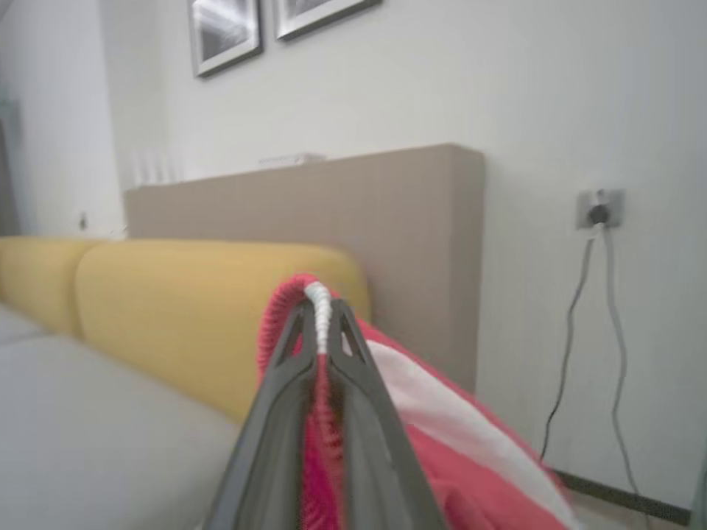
A string stretched from the spot at pixel [213, 469] to the spot at pixel [93, 212] would measure 1753 mm.
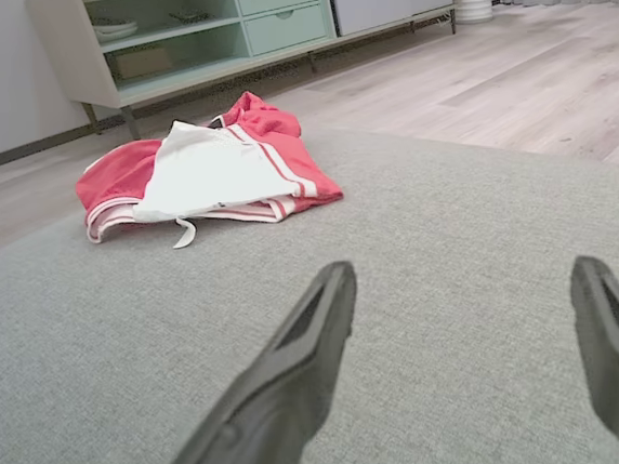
A string stretched from the spot at pixel [516, 452] to the spot at pixel [431, 220] would measure 192 mm.
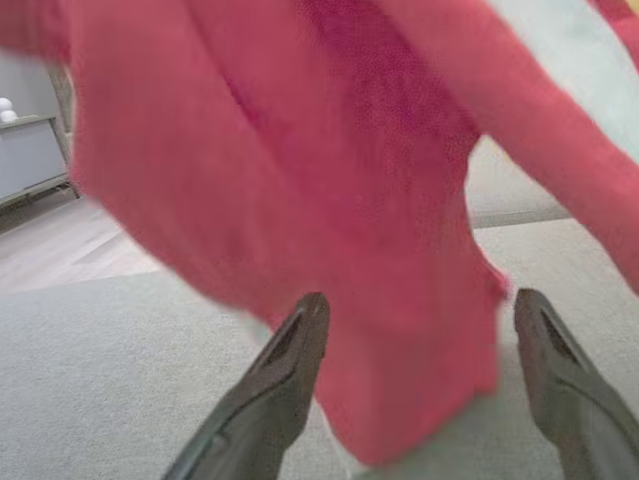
A string stretched from the spot at pixel [113, 474] to the spot at pixel [285, 430] would measure 228 mm.
